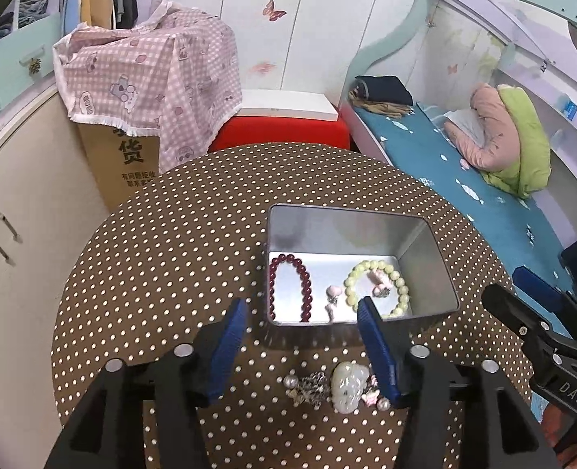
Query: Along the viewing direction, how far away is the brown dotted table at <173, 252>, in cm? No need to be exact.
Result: 23
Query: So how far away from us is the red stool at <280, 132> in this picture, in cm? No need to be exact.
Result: 119
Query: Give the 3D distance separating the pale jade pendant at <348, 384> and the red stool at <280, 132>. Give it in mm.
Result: 1206
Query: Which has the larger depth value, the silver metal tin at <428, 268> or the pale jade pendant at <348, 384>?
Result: silver metal tin
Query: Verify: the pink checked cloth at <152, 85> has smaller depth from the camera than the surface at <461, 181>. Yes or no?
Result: yes
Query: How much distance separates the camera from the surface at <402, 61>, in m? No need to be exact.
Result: 1.20
